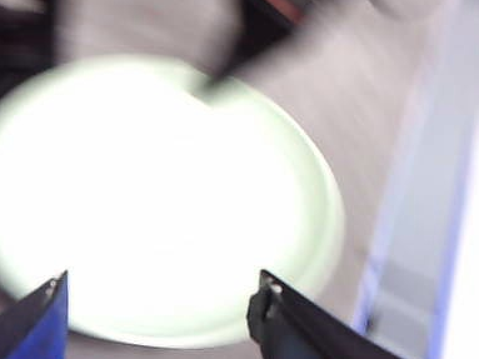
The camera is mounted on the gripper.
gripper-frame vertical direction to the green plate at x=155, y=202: down
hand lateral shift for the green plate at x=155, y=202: left: 0.6 cm
